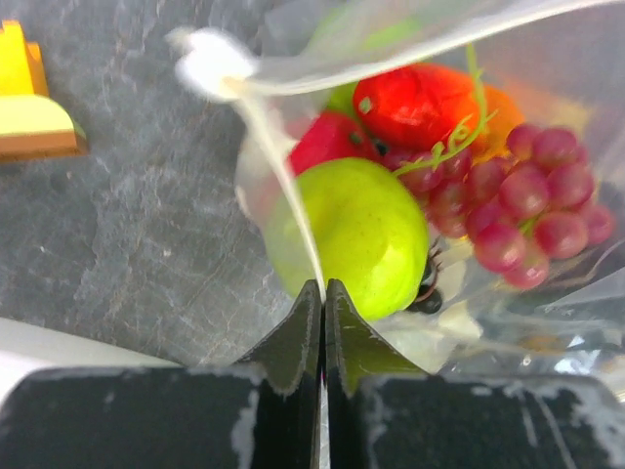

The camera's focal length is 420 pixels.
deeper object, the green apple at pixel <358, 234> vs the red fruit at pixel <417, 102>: the red fruit
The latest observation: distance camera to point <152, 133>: 27.7 cm
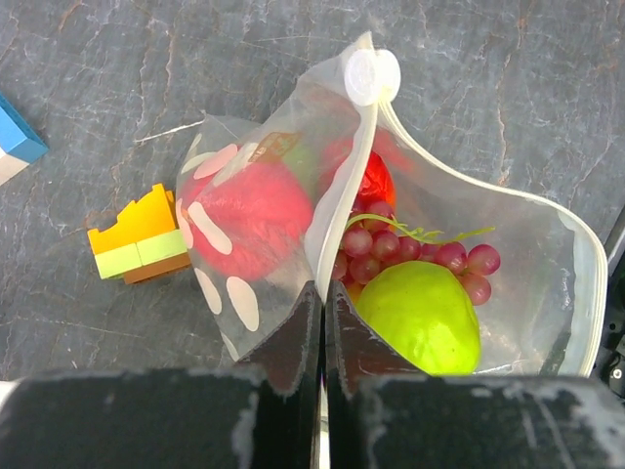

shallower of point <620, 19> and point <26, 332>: point <26, 332>
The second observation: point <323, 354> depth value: 10.2 cm
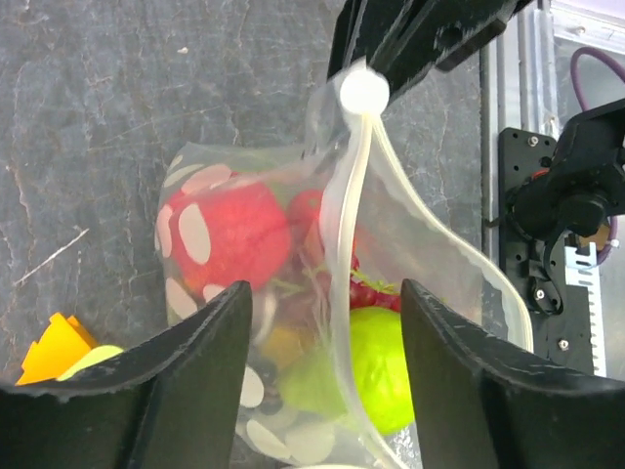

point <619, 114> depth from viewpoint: 30.9 cm
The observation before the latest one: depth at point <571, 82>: 39.9 cm
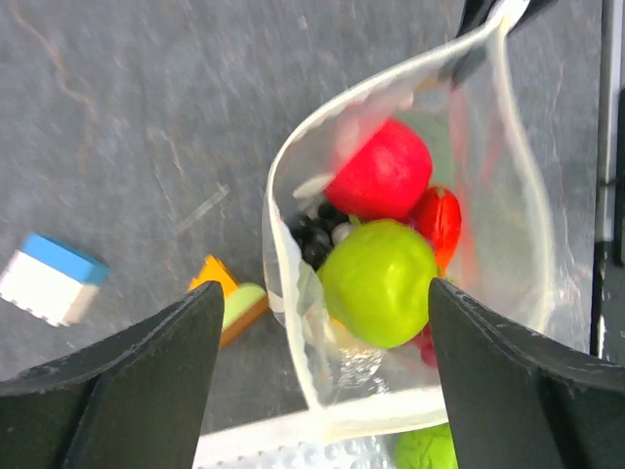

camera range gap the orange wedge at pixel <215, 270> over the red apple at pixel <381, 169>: 10.1 cm
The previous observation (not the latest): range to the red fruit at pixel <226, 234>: 20.2 cm
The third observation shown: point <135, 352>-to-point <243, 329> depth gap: 4.4 cm
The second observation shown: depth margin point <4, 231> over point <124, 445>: 31.9 cm
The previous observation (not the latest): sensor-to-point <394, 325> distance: 22.6 cm
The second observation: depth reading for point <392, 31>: 39.0 cm
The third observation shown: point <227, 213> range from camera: 20.3 cm
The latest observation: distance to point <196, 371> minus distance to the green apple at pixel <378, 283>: -11.3 cm
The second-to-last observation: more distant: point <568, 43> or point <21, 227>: point <568, 43>
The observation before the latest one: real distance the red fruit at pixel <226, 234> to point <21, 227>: 25.4 cm
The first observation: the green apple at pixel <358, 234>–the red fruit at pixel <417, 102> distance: 7.4 cm
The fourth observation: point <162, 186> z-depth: 42.6 cm
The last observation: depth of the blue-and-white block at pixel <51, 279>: 37.9 cm
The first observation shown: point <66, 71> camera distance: 26.3 cm
